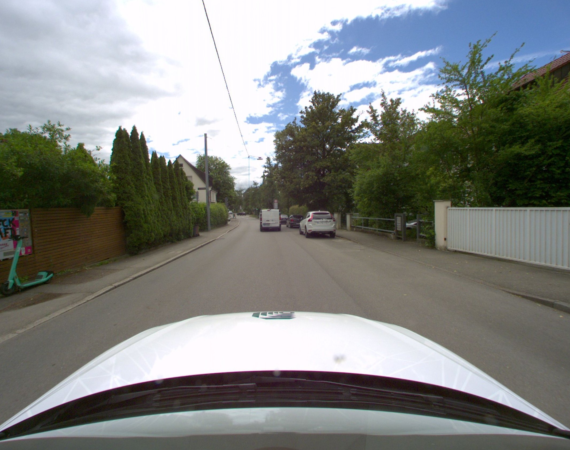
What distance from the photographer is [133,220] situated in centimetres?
969

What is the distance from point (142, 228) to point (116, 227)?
0.94 m

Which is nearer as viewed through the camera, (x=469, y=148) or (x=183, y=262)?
(x=183, y=262)

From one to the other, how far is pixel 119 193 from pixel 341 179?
20255 mm

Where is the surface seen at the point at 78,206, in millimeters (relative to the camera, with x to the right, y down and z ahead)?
(-6102, -539, 7288)

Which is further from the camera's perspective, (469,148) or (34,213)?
(469,148)

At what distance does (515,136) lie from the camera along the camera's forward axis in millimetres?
10012

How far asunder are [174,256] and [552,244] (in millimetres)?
10921

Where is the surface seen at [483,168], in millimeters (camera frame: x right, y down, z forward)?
(9248, -2637, 12638)

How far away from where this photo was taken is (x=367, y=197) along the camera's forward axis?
15329 millimetres

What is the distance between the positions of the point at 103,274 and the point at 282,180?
73.5ft

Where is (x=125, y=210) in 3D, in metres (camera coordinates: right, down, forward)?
(-6.09, -0.57, 9.52)

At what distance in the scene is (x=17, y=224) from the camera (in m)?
5.35

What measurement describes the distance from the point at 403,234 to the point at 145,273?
13.1 meters

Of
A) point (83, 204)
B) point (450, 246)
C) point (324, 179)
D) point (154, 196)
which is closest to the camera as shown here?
point (83, 204)

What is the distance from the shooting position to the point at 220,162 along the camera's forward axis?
5916cm

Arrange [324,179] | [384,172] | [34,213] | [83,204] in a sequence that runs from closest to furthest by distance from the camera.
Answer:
[34,213], [83,204], [384,172], [324,179]

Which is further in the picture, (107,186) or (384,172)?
(384,172)

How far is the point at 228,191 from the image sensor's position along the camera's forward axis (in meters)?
59.5

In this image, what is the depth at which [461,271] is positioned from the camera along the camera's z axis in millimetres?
6704

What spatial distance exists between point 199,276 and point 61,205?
3.99 metres

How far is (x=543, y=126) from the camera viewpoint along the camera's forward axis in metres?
10.0

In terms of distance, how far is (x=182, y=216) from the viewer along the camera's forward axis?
1555 cm
